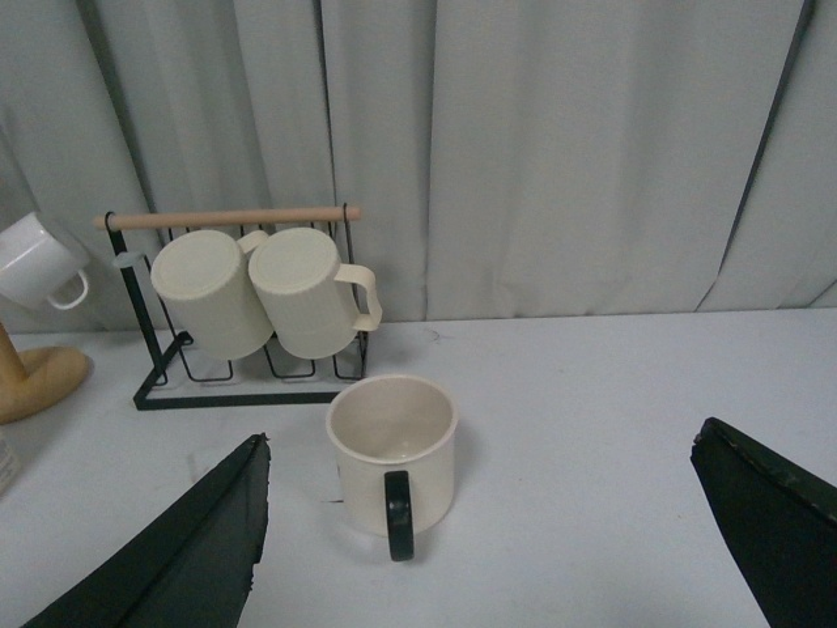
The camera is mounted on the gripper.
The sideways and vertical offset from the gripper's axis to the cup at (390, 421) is 3.3 centimetres to the left and 22.0 centimetres down.
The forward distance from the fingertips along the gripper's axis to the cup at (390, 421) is 25.7 centimetres.
